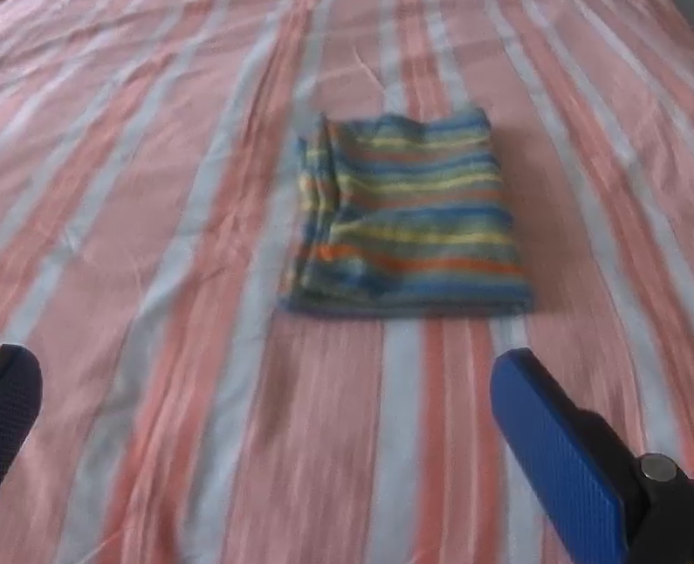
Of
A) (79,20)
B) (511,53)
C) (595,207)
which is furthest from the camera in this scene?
(79,20)

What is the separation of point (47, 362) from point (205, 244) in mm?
155

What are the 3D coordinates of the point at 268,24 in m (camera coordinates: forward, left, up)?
(0.718, 0.108, 0.373)

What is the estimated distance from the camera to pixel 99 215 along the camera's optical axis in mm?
435

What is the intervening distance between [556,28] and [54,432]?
81.8 cm

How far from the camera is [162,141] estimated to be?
0.512 m

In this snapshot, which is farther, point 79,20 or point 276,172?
point 79,20

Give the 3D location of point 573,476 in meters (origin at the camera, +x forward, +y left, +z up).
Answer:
(0.080, -0.038, -0.033)

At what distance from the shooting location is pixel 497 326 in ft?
1.191

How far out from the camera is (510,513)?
276 millimetres

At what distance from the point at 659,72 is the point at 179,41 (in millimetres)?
682

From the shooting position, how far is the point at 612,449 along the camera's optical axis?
7.9 centimetres

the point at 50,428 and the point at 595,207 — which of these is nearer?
the point at 50,428

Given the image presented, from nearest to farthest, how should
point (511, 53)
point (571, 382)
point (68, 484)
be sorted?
point (68, 484) → point (571, 382) → point (511, 53)

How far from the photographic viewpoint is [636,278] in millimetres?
392

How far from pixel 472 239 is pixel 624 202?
0.546 feet

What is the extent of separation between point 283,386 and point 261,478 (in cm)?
6.3

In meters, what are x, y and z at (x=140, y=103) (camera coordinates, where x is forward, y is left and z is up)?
(0.567, 0.237, 0.204)

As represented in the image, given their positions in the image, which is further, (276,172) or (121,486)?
(276,172)

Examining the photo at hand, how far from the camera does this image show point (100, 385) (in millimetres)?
325

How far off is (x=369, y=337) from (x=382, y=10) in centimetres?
60.7

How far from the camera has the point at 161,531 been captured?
26.5 centimetres

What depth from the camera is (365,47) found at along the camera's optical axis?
66.7 centimetres
